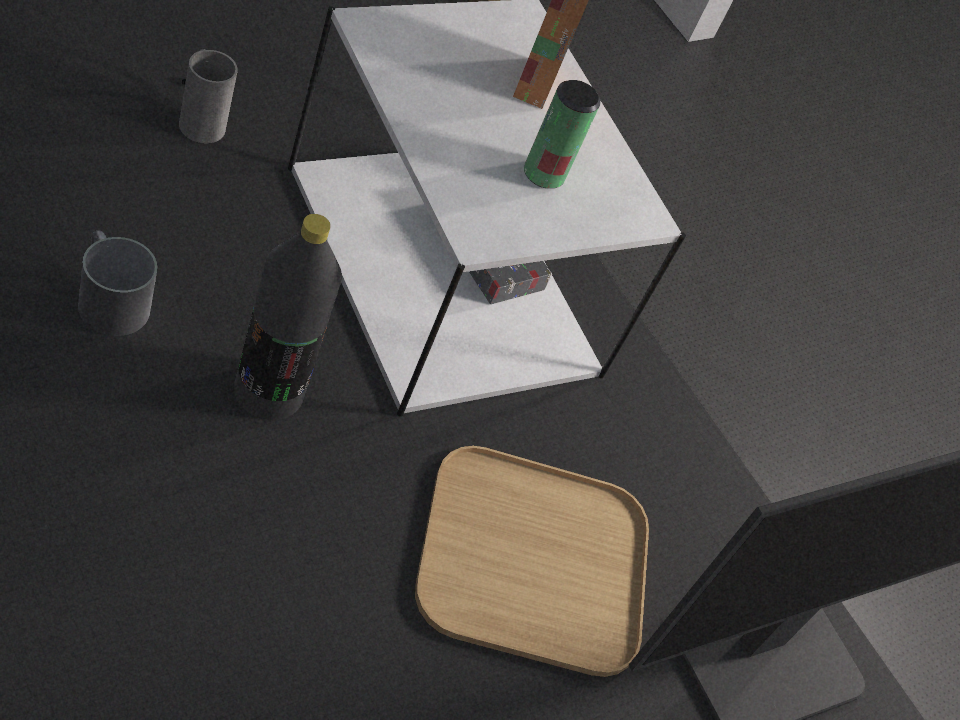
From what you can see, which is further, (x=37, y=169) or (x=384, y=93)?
(x=37, y=169)

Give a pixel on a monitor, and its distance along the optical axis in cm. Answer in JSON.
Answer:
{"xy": [801, 579], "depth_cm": 150.5}

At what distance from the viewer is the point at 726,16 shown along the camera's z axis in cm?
397.6

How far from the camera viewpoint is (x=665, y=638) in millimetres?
1469

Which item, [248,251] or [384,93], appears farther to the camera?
[248,251]

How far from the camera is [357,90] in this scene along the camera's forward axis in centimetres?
216.7

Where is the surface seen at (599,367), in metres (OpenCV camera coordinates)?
(0.164, 0.010, 1.944)

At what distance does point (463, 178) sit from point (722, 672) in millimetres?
667

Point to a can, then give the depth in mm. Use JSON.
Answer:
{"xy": [561, 133], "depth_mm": 1642}

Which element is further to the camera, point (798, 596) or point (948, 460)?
point (798, 596)

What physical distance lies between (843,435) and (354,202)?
5.013 ft

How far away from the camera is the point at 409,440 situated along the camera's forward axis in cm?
179.3

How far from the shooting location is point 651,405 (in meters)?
1.945

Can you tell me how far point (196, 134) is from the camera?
1.994 m

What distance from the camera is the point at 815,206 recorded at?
3574mm

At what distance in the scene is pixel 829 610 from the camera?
1818 millimetres

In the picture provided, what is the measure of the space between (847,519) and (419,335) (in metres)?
0.686

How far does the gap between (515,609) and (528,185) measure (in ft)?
1.661

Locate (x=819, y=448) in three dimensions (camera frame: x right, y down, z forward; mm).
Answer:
(734, 191, 3071)
